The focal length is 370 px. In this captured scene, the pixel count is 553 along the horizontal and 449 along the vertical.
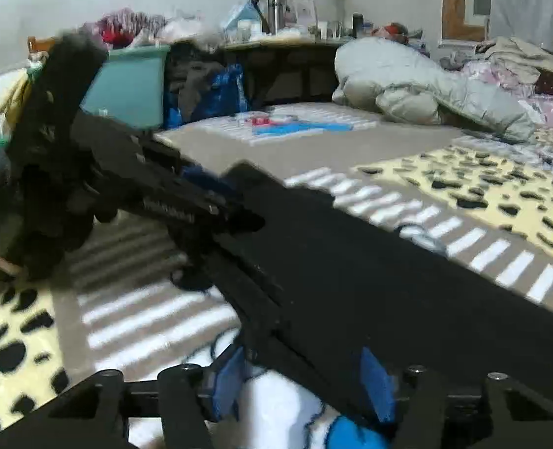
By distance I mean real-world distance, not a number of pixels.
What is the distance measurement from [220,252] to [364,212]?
13.8cm

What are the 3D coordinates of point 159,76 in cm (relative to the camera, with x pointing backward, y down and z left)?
(-117.2, -52.5, 41.5)

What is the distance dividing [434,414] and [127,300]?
193 mm

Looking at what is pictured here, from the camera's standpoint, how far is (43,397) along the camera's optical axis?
142mm

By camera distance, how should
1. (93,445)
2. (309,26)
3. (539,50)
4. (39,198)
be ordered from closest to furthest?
(93,445)
(39,198)
(539,50)
(309,26)

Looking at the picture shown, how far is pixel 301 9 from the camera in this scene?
184.7 centimetres

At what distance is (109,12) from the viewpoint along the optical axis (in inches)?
52.41

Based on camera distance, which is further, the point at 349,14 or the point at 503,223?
the point at 349,14

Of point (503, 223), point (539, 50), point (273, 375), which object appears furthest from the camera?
point (539, 50)

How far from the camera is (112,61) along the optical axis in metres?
1.056

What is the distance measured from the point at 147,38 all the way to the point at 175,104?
0.888 feet

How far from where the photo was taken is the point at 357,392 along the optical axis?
13.8 centimetres

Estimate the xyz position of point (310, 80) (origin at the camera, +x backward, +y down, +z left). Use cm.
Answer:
(-211.2, -88.1, -19.5)

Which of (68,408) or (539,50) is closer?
(68,408)

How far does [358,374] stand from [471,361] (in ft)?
0.163

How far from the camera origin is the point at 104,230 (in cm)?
29.8

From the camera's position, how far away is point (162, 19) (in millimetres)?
1291

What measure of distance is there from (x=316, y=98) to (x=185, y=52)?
3.432 ft

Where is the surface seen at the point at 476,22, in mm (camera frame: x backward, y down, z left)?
(-1427, -1044, -957)

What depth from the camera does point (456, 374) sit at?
0.415ft

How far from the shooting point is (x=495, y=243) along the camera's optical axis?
25.2 cm

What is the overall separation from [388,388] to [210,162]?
42.0 cm

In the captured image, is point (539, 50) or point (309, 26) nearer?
point (539, 50)
